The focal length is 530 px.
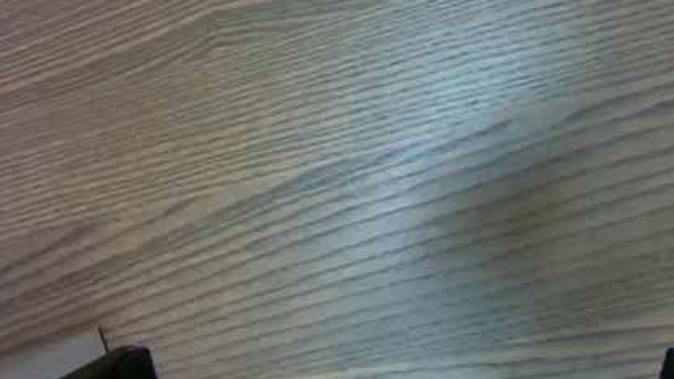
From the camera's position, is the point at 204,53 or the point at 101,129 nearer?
the point at 204,53

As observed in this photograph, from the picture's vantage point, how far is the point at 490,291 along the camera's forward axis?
28.5 cm

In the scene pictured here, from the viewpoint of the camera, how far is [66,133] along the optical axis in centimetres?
34.9

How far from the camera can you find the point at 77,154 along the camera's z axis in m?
0.35

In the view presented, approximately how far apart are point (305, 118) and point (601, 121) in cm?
16.0

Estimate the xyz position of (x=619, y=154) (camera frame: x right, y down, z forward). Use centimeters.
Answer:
(14.6, -1.8, 25.9)

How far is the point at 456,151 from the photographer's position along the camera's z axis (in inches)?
11.13

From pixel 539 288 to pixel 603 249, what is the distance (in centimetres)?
4.0

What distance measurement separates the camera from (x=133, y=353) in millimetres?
94

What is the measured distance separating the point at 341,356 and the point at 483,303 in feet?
0.29

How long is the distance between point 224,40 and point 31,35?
12.9 cm

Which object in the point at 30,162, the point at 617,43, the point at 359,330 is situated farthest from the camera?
the point at 30,162

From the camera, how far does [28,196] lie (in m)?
0.36

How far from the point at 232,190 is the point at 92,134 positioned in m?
0.10

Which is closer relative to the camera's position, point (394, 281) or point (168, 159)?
point (394, 281)

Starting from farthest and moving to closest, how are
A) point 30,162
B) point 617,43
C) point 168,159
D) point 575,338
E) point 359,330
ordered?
1. point 30,162
2. point 168,159
3. point 359,330
4. point 575,338
5. point 617,43

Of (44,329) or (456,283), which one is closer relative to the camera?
(456,283)

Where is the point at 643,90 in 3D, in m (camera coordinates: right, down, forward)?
(0.156, -0.050, 0.253)

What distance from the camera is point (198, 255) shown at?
33.3 centimetres

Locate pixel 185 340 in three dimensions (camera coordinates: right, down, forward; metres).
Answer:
(-0.093, 0.093, 0.341)

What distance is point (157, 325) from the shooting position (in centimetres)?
34.6

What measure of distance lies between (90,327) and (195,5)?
21.4cm

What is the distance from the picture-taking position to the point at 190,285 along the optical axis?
33.6 centimetres
